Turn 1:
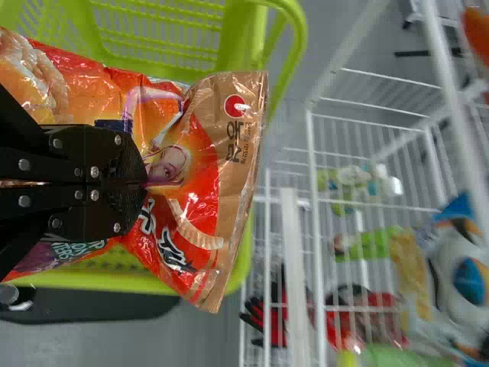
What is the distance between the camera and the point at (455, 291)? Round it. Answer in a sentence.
The point at (455, 291) is at a depth of 0.37 m.
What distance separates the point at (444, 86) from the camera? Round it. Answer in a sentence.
The z-distance from the camera to the point at (444, 86) is 0.24 m.
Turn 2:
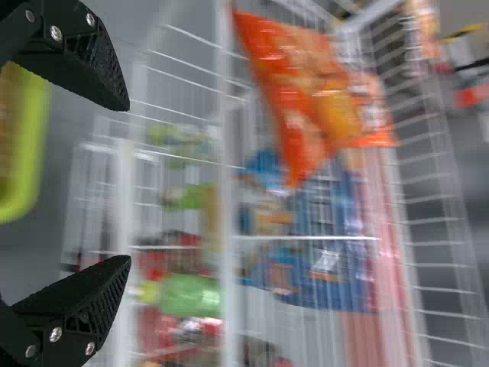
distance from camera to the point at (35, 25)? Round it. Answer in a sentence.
Seen from the camera, the point at (35, 25) lies at a depth of 0.10 m.
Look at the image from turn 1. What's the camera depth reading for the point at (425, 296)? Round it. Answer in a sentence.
The point at (425, 296) appears at a camera distance of 0.40 m.
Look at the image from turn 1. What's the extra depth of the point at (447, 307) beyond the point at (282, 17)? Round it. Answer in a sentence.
The point at (447, 307) sits deeper in the scene than the point at (282, 17), by 0.12 m.
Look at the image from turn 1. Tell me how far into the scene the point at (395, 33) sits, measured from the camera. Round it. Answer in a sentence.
The point at (395, 33) lies at roughly 1.71 m from the camera.
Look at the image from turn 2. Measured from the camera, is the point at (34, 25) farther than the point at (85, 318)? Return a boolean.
False
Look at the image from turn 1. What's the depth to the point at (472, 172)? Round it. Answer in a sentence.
The point at (472, 172) sits 0.21 m from the camera.
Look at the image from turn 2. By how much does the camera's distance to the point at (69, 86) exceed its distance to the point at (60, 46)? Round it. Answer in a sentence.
Measured from the camera, the point at (69, 86) sits behind the point at (60, 46) by 0.03 m.
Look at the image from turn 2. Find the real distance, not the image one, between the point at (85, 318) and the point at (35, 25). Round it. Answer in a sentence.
Measured in 3D, the distance from the point at (85, 318) to the point at (35, 25) is 0.11 m.
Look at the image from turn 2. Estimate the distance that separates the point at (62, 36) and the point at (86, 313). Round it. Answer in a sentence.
Taking depth into account, the point at (62, 36) and the point at (86, 313) are 0.11 m apart.
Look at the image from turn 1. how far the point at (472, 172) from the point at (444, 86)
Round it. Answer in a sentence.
The distance separating the point at (472, 172) and the point at (444, 86) is roughly 0.08 m.
